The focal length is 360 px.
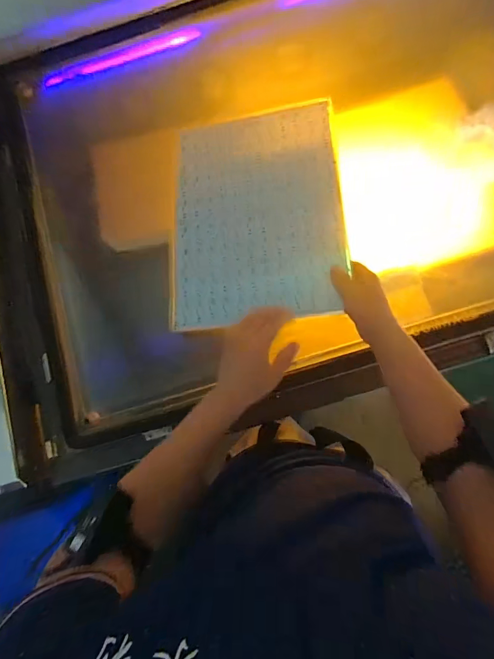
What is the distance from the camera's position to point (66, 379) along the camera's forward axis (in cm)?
64.7

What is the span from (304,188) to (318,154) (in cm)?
6.5

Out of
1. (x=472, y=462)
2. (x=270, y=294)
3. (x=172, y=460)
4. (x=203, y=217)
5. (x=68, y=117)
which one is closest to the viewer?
(x=472, y=462)

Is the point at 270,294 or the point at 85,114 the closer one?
the point at 270,294

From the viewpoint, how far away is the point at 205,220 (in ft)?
2.127

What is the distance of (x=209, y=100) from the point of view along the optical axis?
3.169ft

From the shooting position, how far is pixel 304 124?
0.635 m

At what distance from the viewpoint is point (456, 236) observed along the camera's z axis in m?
0.872

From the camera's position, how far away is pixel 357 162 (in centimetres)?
95.3

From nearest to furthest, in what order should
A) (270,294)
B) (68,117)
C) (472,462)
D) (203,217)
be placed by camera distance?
(472,462), (270,294), (203,217), (68,117)

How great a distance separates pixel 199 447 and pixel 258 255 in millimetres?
322

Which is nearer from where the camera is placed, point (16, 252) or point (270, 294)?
point (270, 294)

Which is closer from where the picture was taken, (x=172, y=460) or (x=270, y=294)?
(x=172, y=460)

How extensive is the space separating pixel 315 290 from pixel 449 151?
0.559 metres

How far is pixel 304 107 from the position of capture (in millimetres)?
646

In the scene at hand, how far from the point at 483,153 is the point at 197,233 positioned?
67.3 cm

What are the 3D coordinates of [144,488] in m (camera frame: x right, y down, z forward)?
(-0.117, 0.182, 0.415)

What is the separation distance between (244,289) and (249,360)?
144 millimetres

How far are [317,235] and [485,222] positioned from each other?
0.526m

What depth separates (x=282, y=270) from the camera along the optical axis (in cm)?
58.9

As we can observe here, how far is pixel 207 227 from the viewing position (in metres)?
0.646

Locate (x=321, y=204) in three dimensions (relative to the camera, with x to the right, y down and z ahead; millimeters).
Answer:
(123, -206, 597)

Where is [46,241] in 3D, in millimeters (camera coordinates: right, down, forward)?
(-382, -168, 692)
